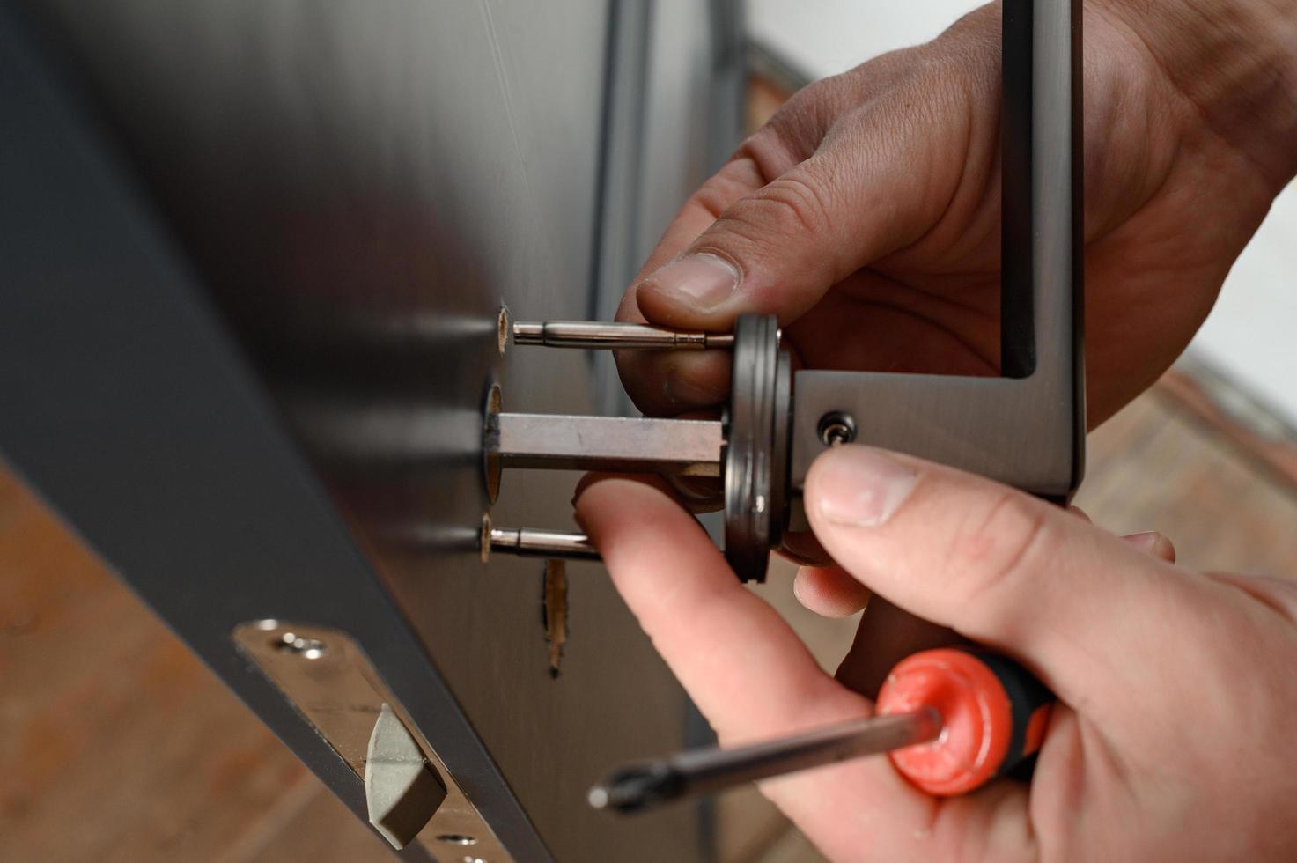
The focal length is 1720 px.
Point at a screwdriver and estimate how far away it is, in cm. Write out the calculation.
Location: (908, 725)
Opposite edges: (589, 794), (1052, 701)
Span in the image = sqrt((1052 - 589)^2 + (794 - 701)^2) = 472 px
Physical span: about 9.1 cm
Distance = focal length * physical span / span in the image = 1720 * 9.1 / 472 = 33.2 cm
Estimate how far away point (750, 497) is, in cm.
33.9
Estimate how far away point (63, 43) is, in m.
0.223
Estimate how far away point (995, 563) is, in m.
0.334
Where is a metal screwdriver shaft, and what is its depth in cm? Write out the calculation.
Location: (760, 759)
Opposite edges: (589, 799), (939, 720)
Span in the image = sqrt((939 - 589)^2 + (799 - 720)^2) = 359 px
Physical span: about 5.7 cm
Distance = focal length * physical span / span in the image = 1720 * 5.7 / 359 = 27.3 cm
